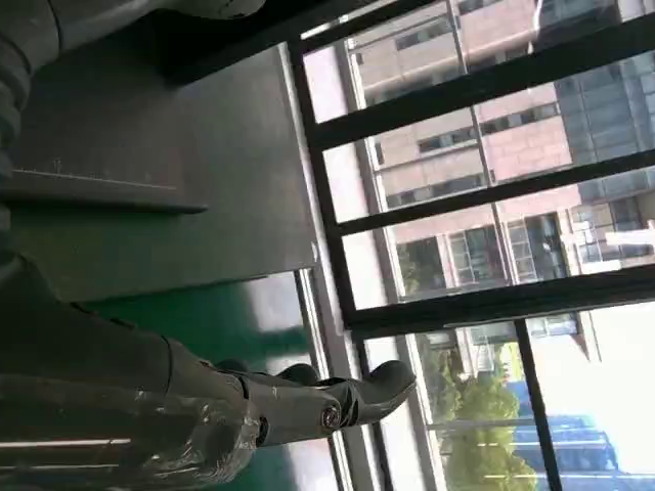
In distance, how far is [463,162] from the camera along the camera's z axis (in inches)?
96.62

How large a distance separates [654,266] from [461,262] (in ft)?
2.816

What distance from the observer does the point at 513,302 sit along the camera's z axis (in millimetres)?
2295

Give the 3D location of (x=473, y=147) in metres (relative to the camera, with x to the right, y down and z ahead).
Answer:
(0.786, -0.530, 2.435)

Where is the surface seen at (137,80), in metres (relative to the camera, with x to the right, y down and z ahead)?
(-0.188, -0.164, 0.429)

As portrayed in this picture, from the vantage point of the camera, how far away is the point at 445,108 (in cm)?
234.5

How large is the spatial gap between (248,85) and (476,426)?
2242mm

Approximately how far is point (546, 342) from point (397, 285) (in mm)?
801

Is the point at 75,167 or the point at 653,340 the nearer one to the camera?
the point at 75,167

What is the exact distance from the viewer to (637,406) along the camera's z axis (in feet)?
6.971

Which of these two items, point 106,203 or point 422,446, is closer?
point 106,203

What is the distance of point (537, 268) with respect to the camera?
2304mm

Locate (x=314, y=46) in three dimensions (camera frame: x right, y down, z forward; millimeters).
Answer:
(-83, -1244, 2765)

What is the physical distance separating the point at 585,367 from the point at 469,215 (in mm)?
937

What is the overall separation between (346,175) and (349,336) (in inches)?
37.49

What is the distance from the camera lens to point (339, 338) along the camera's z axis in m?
2.549

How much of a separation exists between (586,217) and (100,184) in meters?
2.375

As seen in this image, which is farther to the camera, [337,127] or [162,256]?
[337,127]

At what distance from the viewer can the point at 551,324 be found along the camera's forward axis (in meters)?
2.260

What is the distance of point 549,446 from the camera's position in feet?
7.348

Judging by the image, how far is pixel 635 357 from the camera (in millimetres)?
2135
